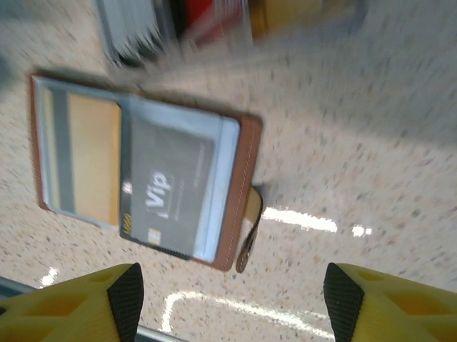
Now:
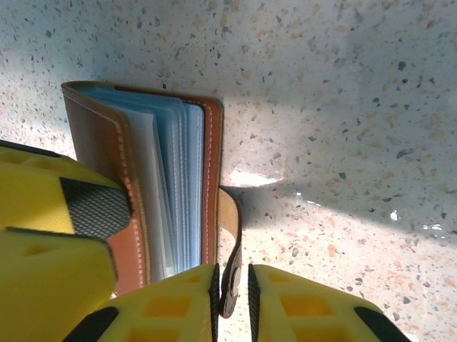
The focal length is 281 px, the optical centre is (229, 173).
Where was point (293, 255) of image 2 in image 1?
[289, 265]
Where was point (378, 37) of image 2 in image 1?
[346, 130]
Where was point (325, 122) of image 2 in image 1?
[314, 176]
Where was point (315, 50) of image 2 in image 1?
[309, 134]
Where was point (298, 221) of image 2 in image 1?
[293, 241]
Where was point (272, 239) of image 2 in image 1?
[273, 254]
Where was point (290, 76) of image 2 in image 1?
[292, 147]
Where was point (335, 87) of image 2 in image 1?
[321, 156]
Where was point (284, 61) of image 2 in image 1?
[288, 138]
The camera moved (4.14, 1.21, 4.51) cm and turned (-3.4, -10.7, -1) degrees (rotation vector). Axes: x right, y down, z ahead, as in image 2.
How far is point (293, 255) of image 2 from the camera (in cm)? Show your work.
In image 1: (289, 265)
Lens distortion: small
Corrected for the turn = (289, 265) rotated by (3.4, 10.7, 1) degrees = (344, 253)
Parallax in x = 344 − 293 = 51 px
Pixels from centre = 344 − 229 = 115 px
Depth = (focal length × move right − pixels from centre × move ahead) / parallax = (281 × 4.14 − 115 × 4.51) / 51 = (1163.34 − 518.65) / 51 = 644.69 / 51 = 12.6 cm
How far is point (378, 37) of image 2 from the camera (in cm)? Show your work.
In image 1: (346, 130)
Lens distortion: small
Corrected for the turn = (346, 130) rotated by (3.4, 10.7, 1) degrees = (417, 110)
Parallax in y = 110 − 37 = 73 px
Pixels from centre = 110 − 173 = -63 px
Depth = (focal length × move down − pixels from centre × move ahead) / parallax = (281 × 1.21 − (-63) × 4.51) / 73 = (340.01 − (-284.13)) / 73 = 624.14 / 73 = 8.5 cm
